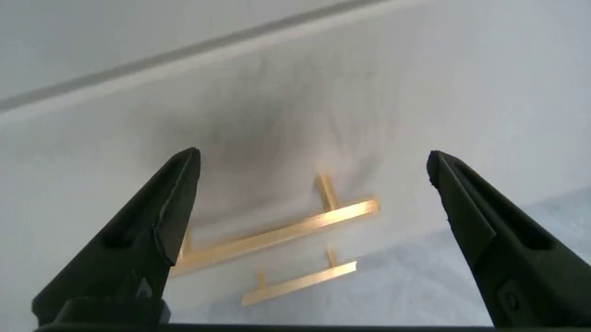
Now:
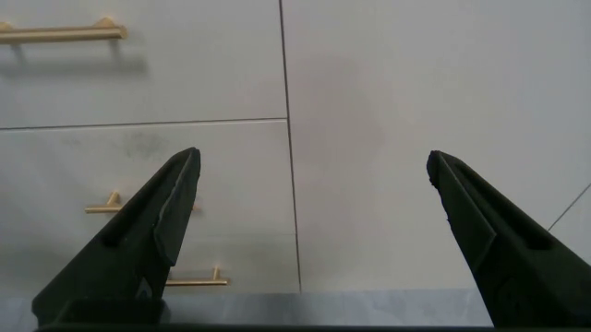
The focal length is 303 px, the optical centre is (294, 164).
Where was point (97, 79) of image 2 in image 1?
out of view
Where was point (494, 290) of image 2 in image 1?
on the gripper
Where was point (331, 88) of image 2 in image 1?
out of view
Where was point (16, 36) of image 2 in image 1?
out of view
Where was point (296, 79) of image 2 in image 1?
out of view
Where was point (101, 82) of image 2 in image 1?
out of view
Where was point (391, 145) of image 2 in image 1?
out of view
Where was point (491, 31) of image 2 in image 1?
out of view
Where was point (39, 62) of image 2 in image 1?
out of view
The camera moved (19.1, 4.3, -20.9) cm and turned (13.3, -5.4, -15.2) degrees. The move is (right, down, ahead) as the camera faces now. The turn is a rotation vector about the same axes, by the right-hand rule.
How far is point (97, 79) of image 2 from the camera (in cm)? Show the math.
Same point in image 1: out of view, so can't triangulate
Estimated depth ≈ 30.6 cm
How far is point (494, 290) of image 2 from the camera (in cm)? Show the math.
Same point in image 1: it moves with the camera, so can't triangulate
Estimated depth ≈ 8.2 cm
